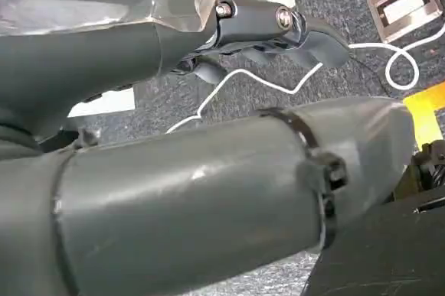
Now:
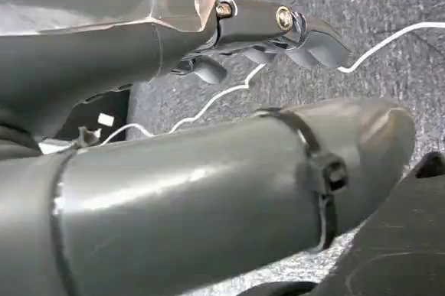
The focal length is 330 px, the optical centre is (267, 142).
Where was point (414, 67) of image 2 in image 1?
[350, 83]
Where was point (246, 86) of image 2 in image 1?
[198, 115]
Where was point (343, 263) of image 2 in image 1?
out of view
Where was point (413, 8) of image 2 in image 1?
[341, 31]
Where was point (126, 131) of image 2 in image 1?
hidden
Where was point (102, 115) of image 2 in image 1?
hidden
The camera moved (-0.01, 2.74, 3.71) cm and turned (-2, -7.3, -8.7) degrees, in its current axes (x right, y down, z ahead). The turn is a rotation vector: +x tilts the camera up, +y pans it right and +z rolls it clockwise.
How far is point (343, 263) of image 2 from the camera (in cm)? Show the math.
Match in image 1: out of view, so can't triangulate
Depth by eye ~ 9.7 cm
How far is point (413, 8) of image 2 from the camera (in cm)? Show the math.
Match in image 1: (341, 31)
Lens distortion: small
Without the rotation = (341, 31) rotated by (2, 7.3, 8.7) degrees = (406, 30)
Shift in y = 30 - 8 = 22 px
Pixels from centre = 30 - 142 = -112 px
Depth = (focal length * move down - pixels from centre * move ahead) / shift = (330 * 2.74 - (-112) * 3.71) / 22 = (904.2 - (-415.52)) / 22 = 1319.72 / 22 = 60.0 cm
